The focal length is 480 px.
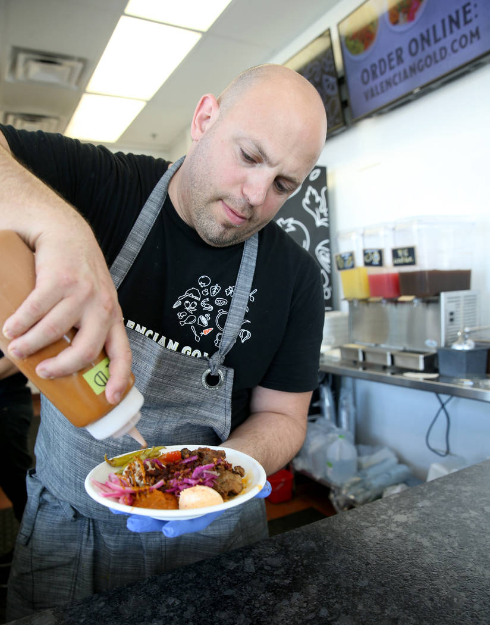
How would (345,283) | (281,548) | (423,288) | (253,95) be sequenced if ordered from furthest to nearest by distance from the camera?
(345,283)
(423,288)
(253,95)
(281,548)

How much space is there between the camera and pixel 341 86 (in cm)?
325

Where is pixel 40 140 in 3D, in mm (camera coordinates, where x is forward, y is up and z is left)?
(1192, 426, 505)

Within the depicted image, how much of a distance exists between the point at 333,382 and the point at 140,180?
8.22ft

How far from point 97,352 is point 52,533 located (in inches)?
31.6

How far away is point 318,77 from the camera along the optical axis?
132 inches

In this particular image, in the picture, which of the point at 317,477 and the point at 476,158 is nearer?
the point at 476,158

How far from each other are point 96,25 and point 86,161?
2842 millimetres

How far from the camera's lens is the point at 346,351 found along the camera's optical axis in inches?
112

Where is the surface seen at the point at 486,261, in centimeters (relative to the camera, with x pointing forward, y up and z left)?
(251, 26, -126)

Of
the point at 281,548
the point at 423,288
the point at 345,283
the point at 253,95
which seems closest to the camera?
the point at 281,548

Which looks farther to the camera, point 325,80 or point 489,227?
point 325,80

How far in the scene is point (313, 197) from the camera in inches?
137

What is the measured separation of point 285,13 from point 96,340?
140 inches

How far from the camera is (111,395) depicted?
69cm

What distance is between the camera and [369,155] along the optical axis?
321 cm

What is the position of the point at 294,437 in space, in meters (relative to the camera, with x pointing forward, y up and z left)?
(1.37, -0.35, -0.14)

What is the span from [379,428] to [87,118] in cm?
437

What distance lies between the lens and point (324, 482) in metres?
3.02

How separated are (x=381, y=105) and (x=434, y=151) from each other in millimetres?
460

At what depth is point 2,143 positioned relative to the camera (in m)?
1.03

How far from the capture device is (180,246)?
4.29ft

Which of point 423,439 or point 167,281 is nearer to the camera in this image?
point 167,281
